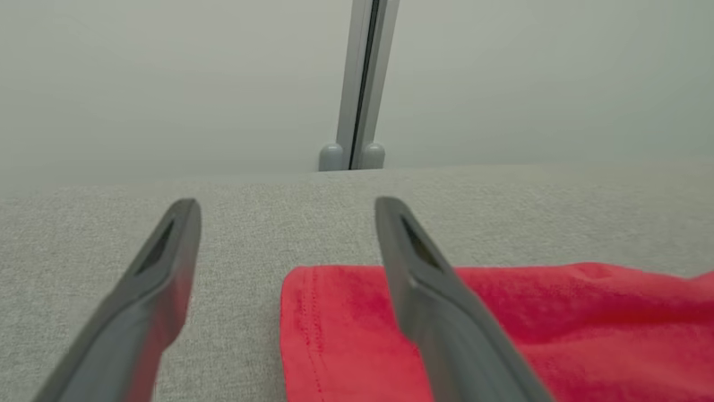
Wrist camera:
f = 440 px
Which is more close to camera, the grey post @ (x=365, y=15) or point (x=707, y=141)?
The closer one is the grey post @ (x=365, y=15).

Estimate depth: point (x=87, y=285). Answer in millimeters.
Estimated at 237 millimeters.

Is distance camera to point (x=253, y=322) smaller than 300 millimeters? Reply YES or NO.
YES

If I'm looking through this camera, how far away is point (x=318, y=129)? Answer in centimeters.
That's 71.7 centimeters.

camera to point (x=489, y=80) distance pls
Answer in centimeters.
Roughly 75.3 centimeters from the viewpoint.

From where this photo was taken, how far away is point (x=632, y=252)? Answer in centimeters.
33.2 centimeters.

